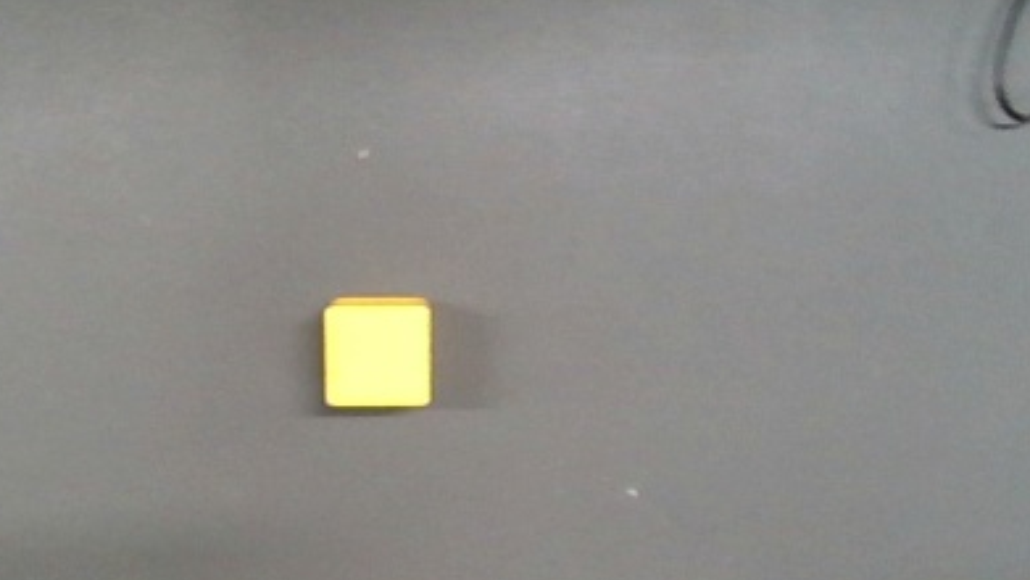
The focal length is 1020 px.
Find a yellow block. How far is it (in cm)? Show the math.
Pixel: (378, 341)
Edge pixels: (378, 299), (378, 407)
Size in pixels = 407 − 299 = 108 px
Actual size ≈ 5.5 cm
Depth = focal length × actual size ÷ size in pixels = 1020 × 5.5 ÷ 108 = 51.9 cm
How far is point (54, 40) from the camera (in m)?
0.528
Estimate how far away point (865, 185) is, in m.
0.535
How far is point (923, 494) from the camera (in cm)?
56.5
